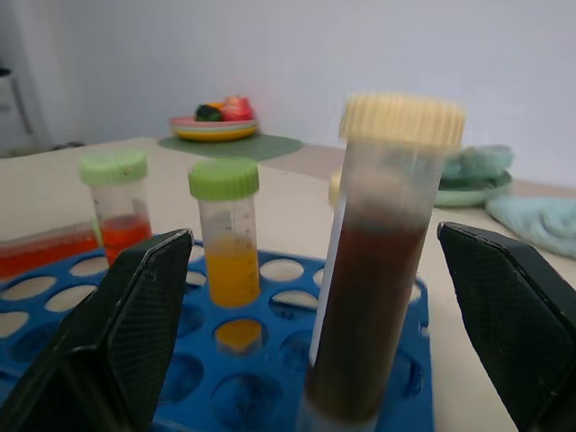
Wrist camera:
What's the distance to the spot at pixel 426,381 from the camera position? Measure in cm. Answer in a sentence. The spot at pixel 426,381 sits 14.1 cm from the camera.
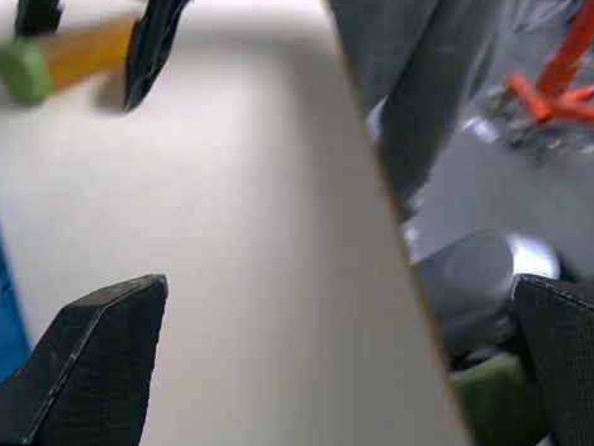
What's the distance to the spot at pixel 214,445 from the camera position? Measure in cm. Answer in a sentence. The spot at pixel 214,445 sits 15.4 cm from the camera.
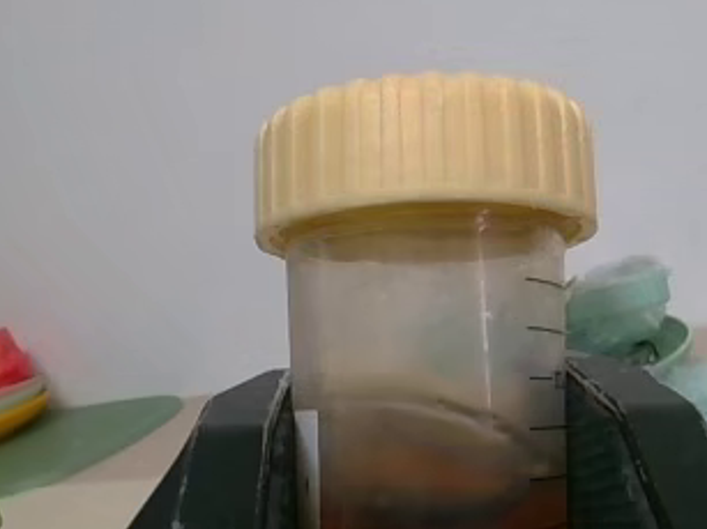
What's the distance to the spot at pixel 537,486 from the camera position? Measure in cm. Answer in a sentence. The spot at pixel 537,486 sits 8.1 cm from the camera.
